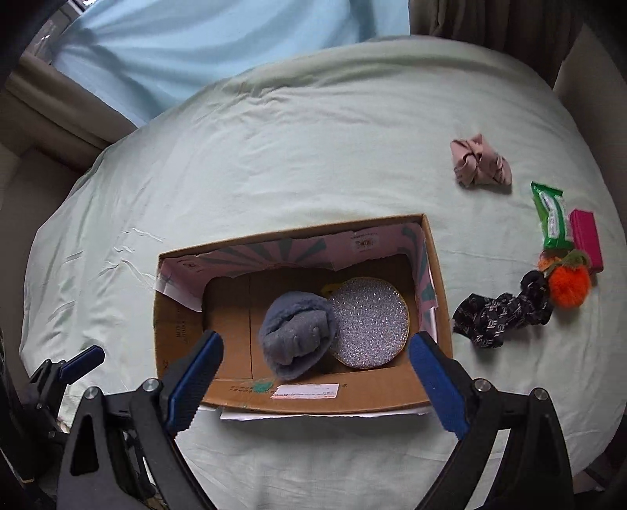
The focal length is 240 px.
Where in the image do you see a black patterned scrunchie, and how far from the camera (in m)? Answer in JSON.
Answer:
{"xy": [501, 312], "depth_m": 0.204}

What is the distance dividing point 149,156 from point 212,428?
26.89 inches

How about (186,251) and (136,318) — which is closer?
(186,251)

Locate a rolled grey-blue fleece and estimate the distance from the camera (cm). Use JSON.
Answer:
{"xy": [298, 334], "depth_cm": 22.4}

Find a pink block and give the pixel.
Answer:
[586,239]

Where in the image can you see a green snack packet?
(550, 216)

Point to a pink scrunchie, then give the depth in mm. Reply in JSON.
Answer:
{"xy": [479, 167], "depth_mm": 259}

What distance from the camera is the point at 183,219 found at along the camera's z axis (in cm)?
39.7

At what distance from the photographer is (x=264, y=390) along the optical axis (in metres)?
0.230

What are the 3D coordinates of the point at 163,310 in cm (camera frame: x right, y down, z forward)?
(-18.8, 5.3, 25.8)

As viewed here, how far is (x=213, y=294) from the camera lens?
333mm

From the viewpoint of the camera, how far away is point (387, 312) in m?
0.261

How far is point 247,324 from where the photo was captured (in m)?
0.313

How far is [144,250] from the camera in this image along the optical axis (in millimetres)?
410

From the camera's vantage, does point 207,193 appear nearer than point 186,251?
No

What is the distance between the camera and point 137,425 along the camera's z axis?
48 millimetres

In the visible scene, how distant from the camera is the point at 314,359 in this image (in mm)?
239

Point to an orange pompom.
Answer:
(568,285)

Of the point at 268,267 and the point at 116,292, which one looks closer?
the point at 268,267

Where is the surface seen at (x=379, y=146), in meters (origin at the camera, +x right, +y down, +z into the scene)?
(0.105, -0.190, 0.332)

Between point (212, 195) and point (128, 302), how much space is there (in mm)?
290

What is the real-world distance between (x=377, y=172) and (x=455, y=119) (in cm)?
19.8

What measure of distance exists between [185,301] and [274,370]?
0.157 metres
